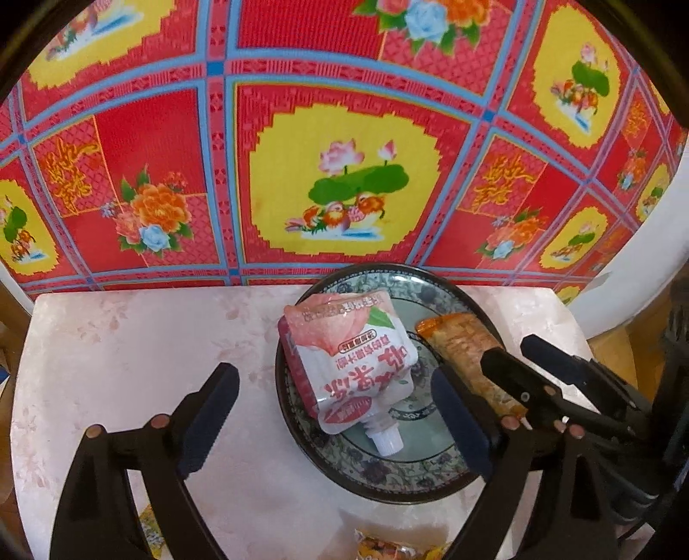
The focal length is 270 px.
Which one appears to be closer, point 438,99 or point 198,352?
point 438,99

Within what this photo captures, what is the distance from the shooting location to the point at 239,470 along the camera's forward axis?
120mm

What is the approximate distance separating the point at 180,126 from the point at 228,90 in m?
0.031

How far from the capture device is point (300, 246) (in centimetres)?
18.3

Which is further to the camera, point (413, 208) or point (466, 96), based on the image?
point (413, 208)

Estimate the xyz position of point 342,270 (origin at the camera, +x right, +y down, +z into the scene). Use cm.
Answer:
(0.7, -1.7, 19.8)

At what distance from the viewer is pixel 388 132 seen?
4.71 inches

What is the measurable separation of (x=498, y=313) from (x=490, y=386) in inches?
4.22

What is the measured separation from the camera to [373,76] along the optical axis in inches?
3.65

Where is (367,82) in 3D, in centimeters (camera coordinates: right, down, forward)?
(1.6, -10.1, 9.5)

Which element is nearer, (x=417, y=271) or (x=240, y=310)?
(x=240, y=310)

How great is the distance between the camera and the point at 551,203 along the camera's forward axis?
165 millimetres

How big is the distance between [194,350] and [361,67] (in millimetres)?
192

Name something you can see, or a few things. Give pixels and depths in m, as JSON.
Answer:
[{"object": "peach drink pouch", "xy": [349, 362], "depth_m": 0.136}, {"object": "patterned plate", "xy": [389, 478], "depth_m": 0.122}, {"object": "orange snack packet", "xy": [469, 358], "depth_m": 0.161}, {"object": "red floral cloth", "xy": [344, 129], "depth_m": 0.117}]

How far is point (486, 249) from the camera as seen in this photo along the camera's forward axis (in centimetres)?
21.2

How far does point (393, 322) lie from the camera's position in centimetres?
15.9

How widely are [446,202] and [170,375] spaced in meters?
0.221

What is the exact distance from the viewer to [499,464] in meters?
0.050
